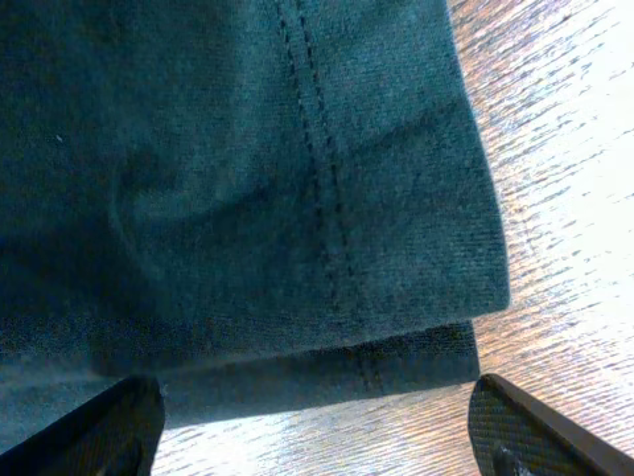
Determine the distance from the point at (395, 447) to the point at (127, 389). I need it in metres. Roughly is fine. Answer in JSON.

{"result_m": 0.07}

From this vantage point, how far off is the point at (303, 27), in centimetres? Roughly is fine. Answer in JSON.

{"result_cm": 7}

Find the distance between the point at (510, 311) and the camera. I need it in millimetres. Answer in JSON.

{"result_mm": 93}

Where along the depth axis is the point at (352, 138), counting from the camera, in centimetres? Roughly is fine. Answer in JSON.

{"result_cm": 8}

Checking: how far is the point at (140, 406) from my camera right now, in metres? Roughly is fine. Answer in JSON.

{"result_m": 0.08}

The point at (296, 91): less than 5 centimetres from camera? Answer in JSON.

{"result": false}

